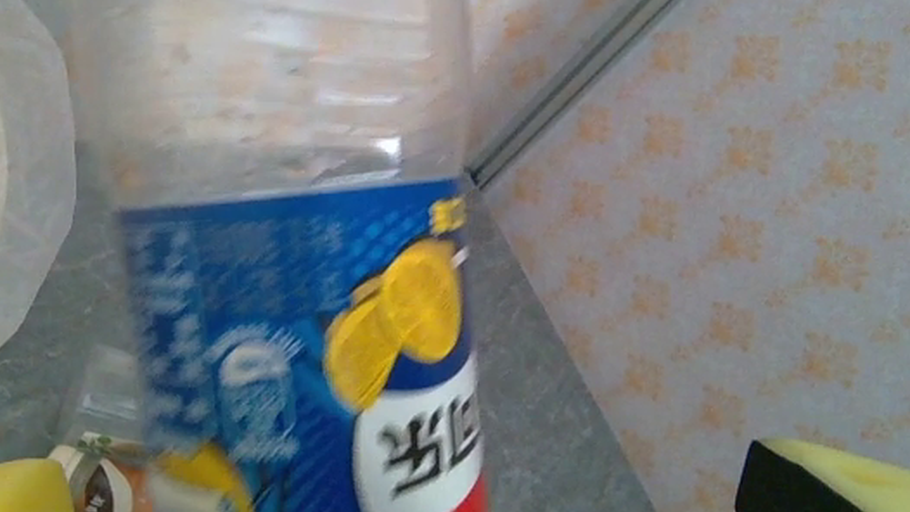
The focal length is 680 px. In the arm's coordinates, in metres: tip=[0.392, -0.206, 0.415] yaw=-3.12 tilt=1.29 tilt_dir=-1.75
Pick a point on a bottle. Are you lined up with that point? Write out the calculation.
Bottle: at (275, 507)
Spot straight below the gripper: (401, 474)
Error right in the image ≈ -0.014 m
Error up in the image ≈ -0.005 m
Image right, in the arm's axes = (cos(yaw), sin(yaw)) = (cos(-3.12), sin(-3.12)) = (-1.000, -0.022)
Image up, in the arm's axes = (-sin(yaw), cos(yaw)) = (0.022, -1.000)
Move = error right × image right + error up × image up = -0.014 × (-1.000, -0.022) + (-0.005) × (0.022, -1.000) = (0.014, 0.005) m
Goal = tip + move = (0.392, -0.206) + (0.014, 0.005) = (0.406, -0.201) m
Distance to move = √(0.014² + 0.005²) = 0.015 m
Lined up (within 0.02 m)? 0.015 < 0.02, so yes
